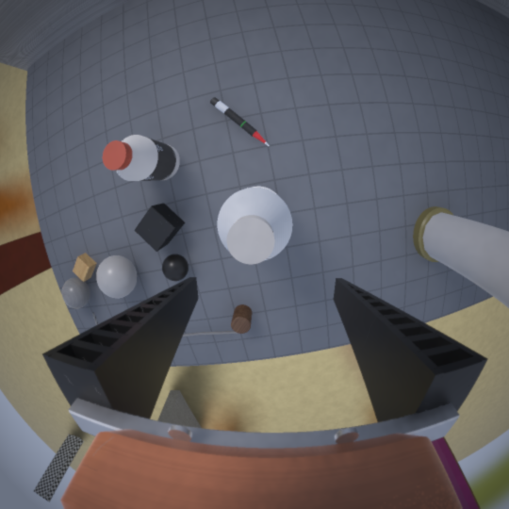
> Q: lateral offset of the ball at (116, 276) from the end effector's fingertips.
Left: 21.2 cm.
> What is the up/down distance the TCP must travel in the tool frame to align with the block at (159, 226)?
Up: 0.7 cm.
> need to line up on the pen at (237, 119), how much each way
Left: 3.9 cm and up: 14.7 cm.
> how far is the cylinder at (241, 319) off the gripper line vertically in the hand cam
Down: 12.7 cm.
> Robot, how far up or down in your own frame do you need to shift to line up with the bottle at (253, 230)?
Up: 2.8 cm.
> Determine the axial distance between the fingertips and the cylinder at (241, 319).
17.7 cm.
